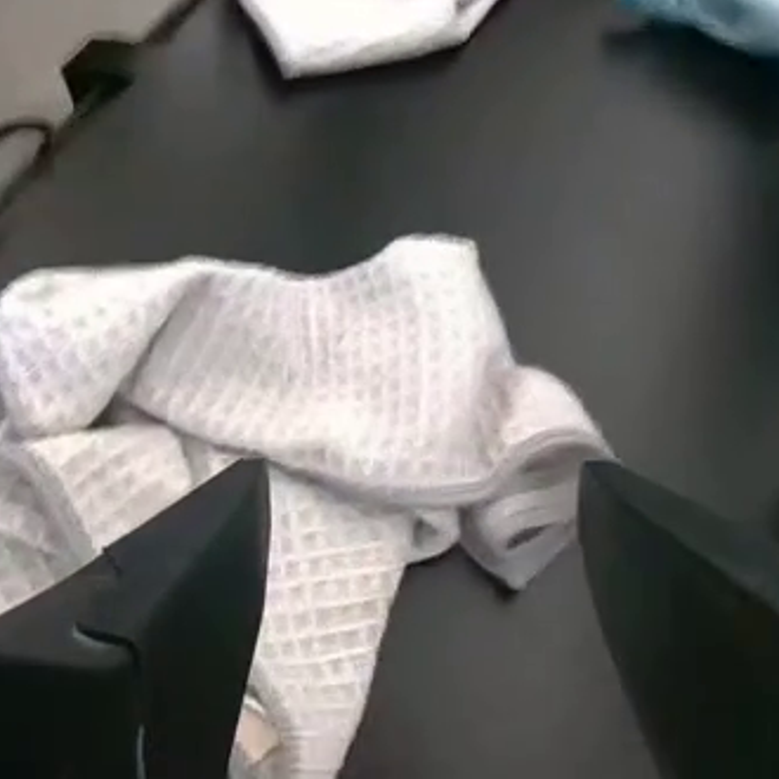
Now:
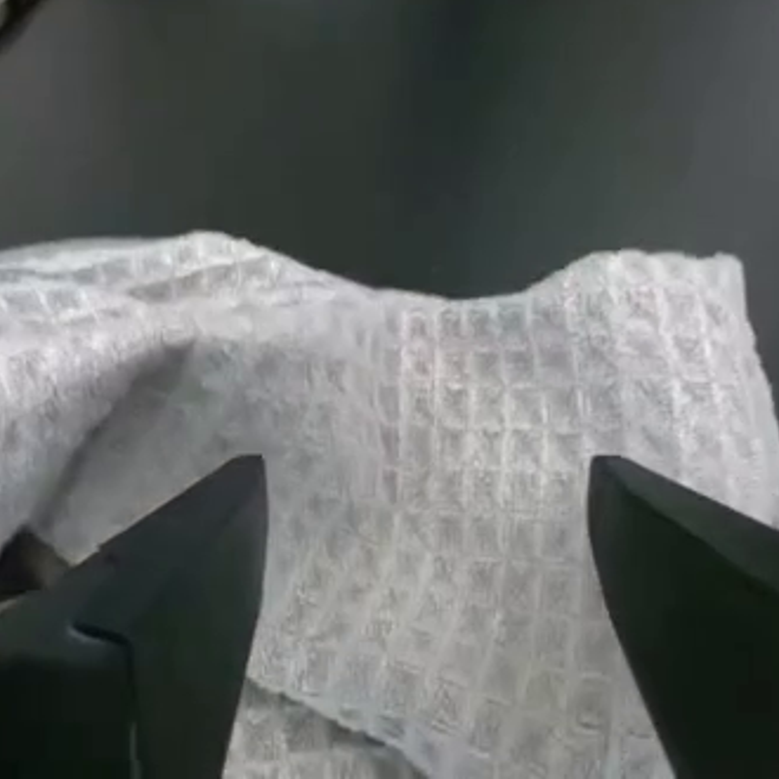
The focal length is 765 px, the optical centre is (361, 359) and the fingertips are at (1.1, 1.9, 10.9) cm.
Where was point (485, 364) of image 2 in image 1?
[352, 300]
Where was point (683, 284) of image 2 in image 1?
[444, 247]
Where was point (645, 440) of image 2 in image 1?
[429, 317]
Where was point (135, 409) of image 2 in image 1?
[177, 325]
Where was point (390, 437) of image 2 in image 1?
[307, 340]
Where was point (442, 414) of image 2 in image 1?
[332, 328]
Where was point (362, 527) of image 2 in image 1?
[299, 385]
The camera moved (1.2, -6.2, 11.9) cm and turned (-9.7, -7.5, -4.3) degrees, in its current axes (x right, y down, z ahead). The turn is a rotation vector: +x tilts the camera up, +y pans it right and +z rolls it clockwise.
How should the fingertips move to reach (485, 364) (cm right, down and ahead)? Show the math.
Match in image 1: (352, 300)
Lens distortion: small
With the camera's turn undone = (352, 300) rotated by (9.7, 7.5, 4.3) degrees = (464, 169)
Shift in y = 169 - 364 = -195 px
Pixels from centre = 169 - 359 = -190 px
Depth = (focal length × move down - pixels from centre × move ahead) / shift = (765 × (-6.2) - (-190) × 11.9) / (-195) = (-4743 - (-2261)) / (-195) = -2482 / (-195) = 12.7 cm
Right of the camera = (x - centre x) × depth / focal length = (485 - 361) × 12.7 / 765 = 2.1 cm
Down from the camera = (y - centre y) × depth / focal length = (364 - 359) × 12.7 / 765 = 0.1 cm
From the fingertips = (right, down, depth) - fingertips = (2.1, 0.1, 12.7) - (1.1, 1.9, 10.9) = (1.0, -1.8, 1.8) cm
If I closed now, would that point be between the fingertips? no
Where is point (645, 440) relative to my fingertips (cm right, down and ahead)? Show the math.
Match in image 1: (429, 317)
Lens distortion: small
With the camera's turn undone = (429, 317) rotated by (9.7, 7.5, 4.3) degrees = (543, 192)
Shift in y = 192 - 440 = -248 px
Pixels from centre = 192 - 359 = -167 px
Depth = (focal length × move down - pixels from centre × move ahead) / shift = (765 × (-6.2) - (-167) × 11.9) / (-248) = (-4743 - (-1987.3)) / (-248) = -2755.7 / (-248) = 11.1 cm
Right of the camera = (x - centre x) × depth / focal length = (645 - 361) × 11.1 / 765 = 4.1 cm
Down from the camera = (y - centre y) × depth / focal length = (440 - 359) × 11.1 / 765 = 1.2 cm
From the fingertips = (right, down, depth) - fingertips = (4.1, 1.2, 11.1) - (1.1, 1.9, 10.9) = (3.0, -0.7, 0.2) cm
If I closed now, would that point be between the fingertips? maybe
